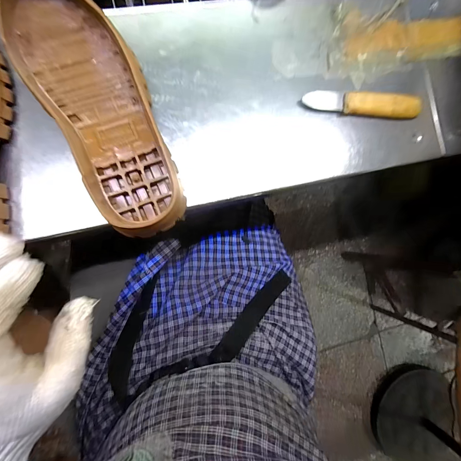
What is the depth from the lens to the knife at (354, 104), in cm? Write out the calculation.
Edge pixels: (300, 99), (421, 108)
True span across the line of sight ≈ 15.6 cm
Apparent span = √((421 - 300)² + (108 - 99)²) = 121 px
Focal length ≈ 260 px
Depth = focal length · true span / apparent span = 260 · 15.6 / 121 = 33.5 cm
